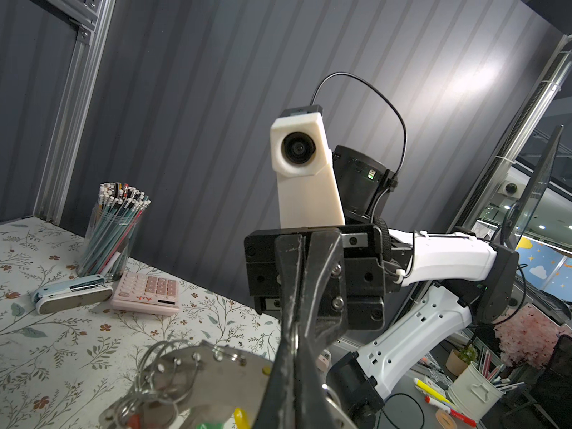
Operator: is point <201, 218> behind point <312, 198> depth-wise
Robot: Yep
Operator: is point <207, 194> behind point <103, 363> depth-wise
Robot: Yep
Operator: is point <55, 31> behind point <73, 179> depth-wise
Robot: Nope
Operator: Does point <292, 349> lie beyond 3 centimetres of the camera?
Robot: Yep
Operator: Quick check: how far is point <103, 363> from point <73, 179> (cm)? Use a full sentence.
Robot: Going straight from point <103, 363> to point <73, 179> covers 47.9 centimetres.
